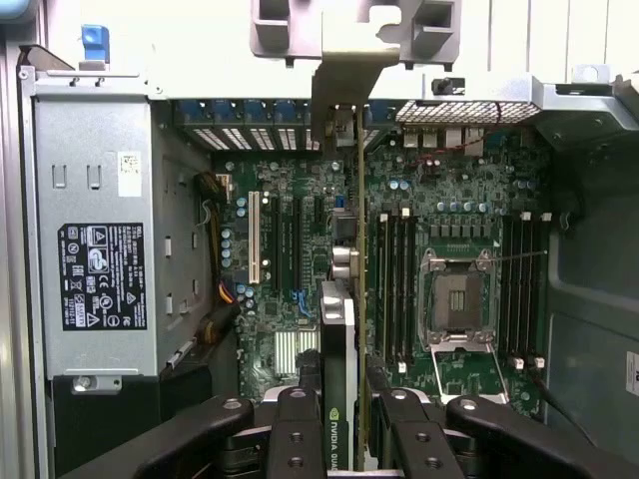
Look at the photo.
**Question:** How far away from the viewer does the CPU socket located at (454, 298) sit? No need to be exact.
**Answer:** That's 39cm.

**Question:** How far away from the viewer does pixel (295, 56) sit? No need to be exact.
**Answer:** That's 39cm.

**Question:** How far away from the viewer does pixel (615, 248) sit? No need to be exact.
**Answer:** That's 31cm.

**Question:** How far away from the viewer does the gpu located at (339, 338) sit? No need to be exact.
**Answer:** That's 13cm.

**Question:** How far away from the viewer does pixel (115, 64) sit? No need to be exact.
**Answer:** That's 23cm.

**Question:** How far away from the viewer does pixel (432, 60) sit? No need to be exact.
**Answer:** That's 39cm.

**Question:** Which of pixel (322, 239) or pixel (286, 134) is the shorter distance from the camera?
**Answer:** Should be pixel (286, 134).

